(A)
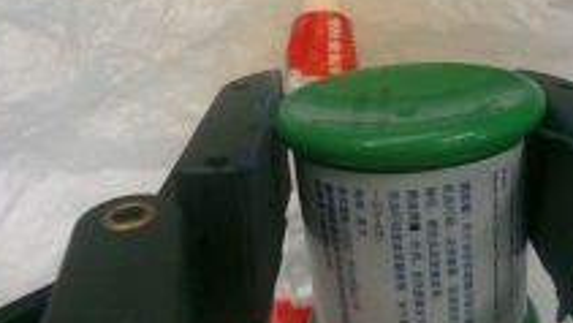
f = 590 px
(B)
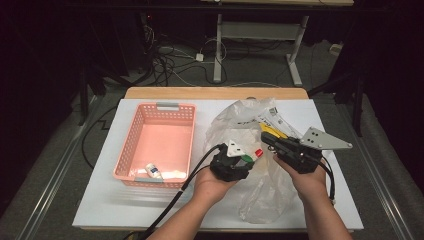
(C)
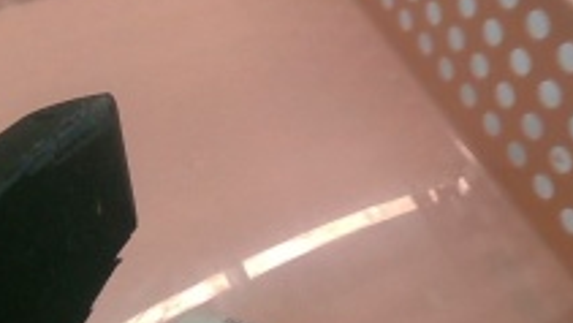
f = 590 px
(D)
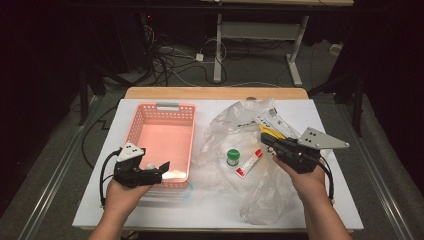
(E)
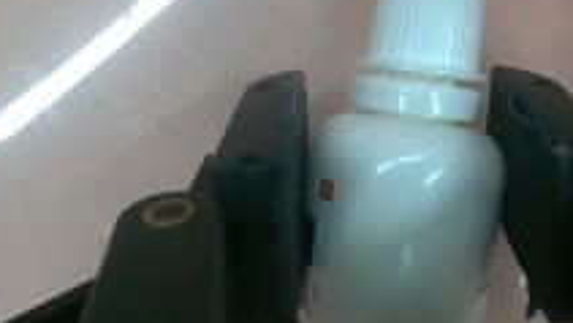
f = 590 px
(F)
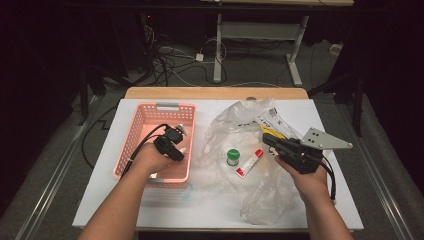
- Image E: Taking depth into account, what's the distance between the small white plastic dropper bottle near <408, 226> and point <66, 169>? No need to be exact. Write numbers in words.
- Seventy millimetres
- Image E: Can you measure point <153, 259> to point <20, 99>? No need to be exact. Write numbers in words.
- Sixty-six millimetres
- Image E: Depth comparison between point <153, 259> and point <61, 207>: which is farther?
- Point <61, 207>
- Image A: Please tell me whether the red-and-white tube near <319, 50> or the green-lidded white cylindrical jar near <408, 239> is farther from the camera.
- The red-and-white tube
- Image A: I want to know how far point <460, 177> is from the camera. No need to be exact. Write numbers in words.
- Seventy-four millimetres
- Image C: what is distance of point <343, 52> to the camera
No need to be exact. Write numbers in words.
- Two hundred fifty-five millimetres
